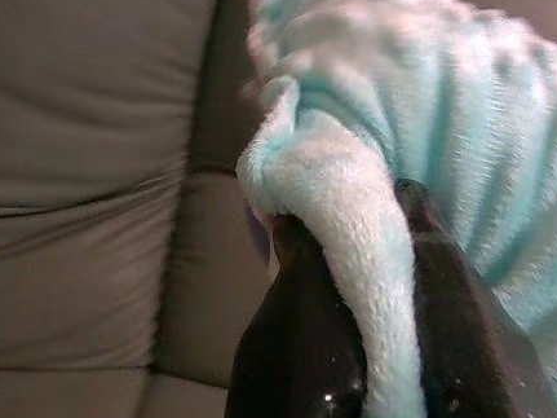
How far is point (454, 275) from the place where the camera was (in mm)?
64

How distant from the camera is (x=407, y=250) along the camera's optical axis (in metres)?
0.067

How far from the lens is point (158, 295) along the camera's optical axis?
25.35 inches

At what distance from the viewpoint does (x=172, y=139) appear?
617 millimetres

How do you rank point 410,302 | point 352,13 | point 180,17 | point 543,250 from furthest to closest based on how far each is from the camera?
point 180,17 → point 352,13 → point 543,250 → point 410,302

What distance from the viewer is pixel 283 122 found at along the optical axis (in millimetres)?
96

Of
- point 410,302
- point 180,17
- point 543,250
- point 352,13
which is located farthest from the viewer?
point 180,17

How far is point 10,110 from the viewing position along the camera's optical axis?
52.9cm

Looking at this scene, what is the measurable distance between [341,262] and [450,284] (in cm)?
1.4

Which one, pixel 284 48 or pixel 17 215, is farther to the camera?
pixel 17 215

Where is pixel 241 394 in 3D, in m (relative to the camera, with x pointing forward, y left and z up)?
(0.059, 0.004, -0.020)

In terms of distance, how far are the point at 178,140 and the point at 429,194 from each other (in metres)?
0.554

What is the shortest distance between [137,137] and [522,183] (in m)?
0.534

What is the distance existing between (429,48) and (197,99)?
524mm

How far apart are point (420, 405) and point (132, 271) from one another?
1.949 feet

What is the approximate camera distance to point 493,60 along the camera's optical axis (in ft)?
0.356

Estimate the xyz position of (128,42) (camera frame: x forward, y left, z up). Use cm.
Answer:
(53.7, 15.0, 16.8)

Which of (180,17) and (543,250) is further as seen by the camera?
(180,17)

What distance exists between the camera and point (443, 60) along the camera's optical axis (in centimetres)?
10.5

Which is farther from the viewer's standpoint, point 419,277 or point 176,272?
point 176,272

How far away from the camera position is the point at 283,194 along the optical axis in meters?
0.078

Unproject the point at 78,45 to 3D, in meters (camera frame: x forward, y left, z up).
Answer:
(0.522, 0.193, 0.158)

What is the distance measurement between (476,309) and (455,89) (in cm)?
5.8
